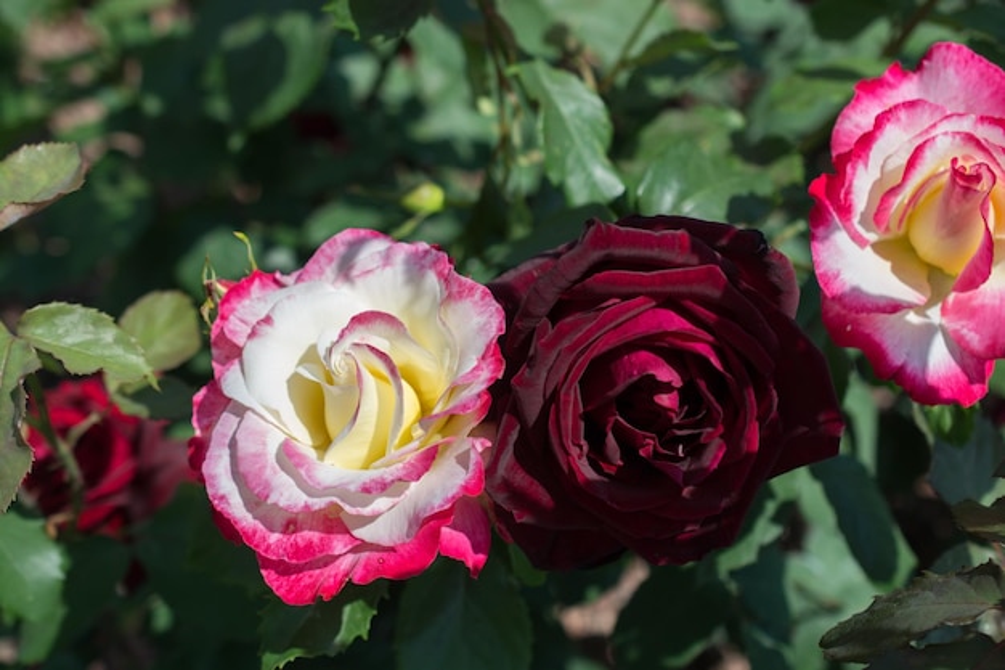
The distance from the camera to the pink and white rose at (350,416) is 46 centimetres.
The segment joining the sunlit leaf at (573,135) and the dark red rose at (651,391) has a length of 15 centimetres.
Judging by eye, the rose center swirl at (370,391) is 45 centimetres from the camera.
The z-distance from the camera to point (700,442) is 45 centimetres.
The dark red rose at (651,391) and the sunlit leaf at (573,135) differ in depth, and the closer of them is the dark red rose.
